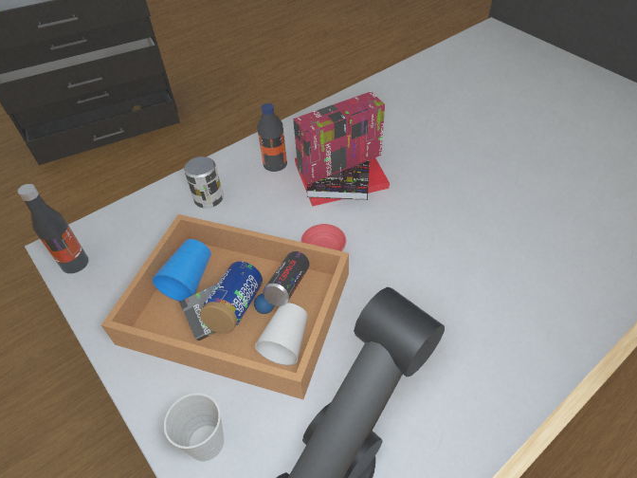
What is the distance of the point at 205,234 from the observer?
116.0 centimetres

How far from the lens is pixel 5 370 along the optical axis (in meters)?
1.847

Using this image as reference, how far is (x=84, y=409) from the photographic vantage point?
1.738 meters

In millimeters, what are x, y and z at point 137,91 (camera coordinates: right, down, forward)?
(-917, -750, 2623)

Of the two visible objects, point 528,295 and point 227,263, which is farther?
point 227,263

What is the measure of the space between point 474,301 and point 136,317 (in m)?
0.705

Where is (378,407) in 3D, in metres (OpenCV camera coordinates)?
(0.078, 0.218, 0.655)

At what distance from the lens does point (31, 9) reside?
2.008 metres

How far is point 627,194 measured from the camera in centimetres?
124.4

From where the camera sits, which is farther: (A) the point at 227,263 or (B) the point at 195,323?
(A) the point at 227,263

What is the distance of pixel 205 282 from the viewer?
112.0 cm

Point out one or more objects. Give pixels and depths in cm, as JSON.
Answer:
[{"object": "jar", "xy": [231, 297], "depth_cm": 95.3}, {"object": "bottle", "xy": [54, 231], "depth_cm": 105.9}, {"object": "bowl", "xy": [325, 236], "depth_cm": 118.6}, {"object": "can", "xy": [286, 279], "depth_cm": 98.6}]

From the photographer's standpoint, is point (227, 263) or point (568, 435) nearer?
point (227, 263)

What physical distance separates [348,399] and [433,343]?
0.442ft

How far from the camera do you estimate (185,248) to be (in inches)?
42.52

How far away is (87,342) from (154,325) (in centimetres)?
13.3

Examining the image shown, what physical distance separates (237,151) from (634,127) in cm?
113.1

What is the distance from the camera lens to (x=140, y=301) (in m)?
1.063
